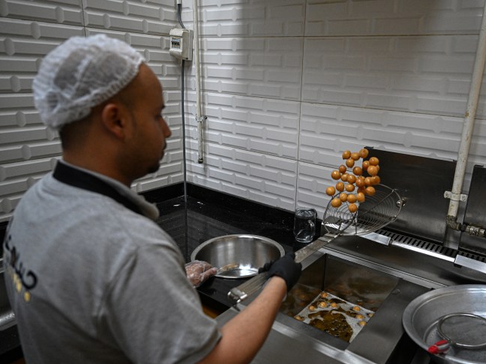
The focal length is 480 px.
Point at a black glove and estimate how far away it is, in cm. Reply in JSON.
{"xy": [284, 269], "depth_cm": 97.8}
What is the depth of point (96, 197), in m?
0.779
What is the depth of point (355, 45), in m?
1.474
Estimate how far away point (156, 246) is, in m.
0.769
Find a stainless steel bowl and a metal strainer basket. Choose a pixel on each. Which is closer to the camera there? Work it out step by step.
Stainless steel bowl: pixel (238, 254), depth ≈ 172.2 cm
Metal strainer basket: pixel (337, 227), depth ≈ 149.0 cm
Depths: 149.0 < 172.2
Closer: metal strainer basket
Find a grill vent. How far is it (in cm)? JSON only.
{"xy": [471, 255], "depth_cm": 136.4}
